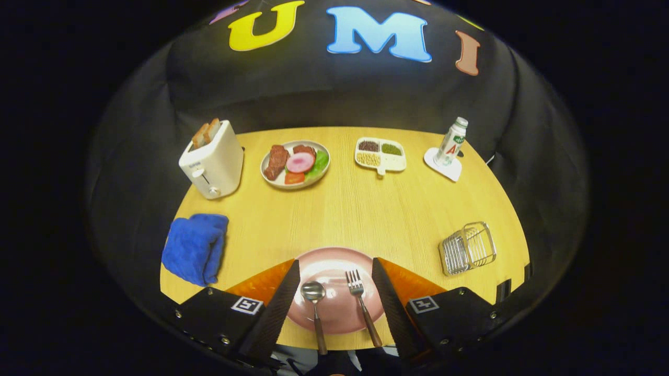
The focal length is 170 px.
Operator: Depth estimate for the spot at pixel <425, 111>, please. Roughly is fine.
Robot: 55 centimeters
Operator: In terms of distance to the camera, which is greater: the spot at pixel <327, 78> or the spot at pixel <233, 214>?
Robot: the spot at pixel <327, 78>
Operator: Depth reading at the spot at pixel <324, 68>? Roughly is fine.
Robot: 42 centimeters
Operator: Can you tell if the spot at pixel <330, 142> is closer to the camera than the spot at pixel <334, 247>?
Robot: no
